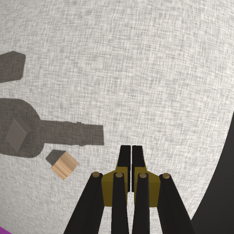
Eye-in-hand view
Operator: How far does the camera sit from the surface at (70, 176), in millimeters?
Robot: 228
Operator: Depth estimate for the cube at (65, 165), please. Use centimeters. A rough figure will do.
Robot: 19
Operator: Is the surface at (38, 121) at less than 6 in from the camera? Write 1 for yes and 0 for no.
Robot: 0
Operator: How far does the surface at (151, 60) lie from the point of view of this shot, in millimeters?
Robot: 175
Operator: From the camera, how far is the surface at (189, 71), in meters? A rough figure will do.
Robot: 0.17
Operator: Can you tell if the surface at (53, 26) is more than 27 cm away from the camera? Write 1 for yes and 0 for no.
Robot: 0
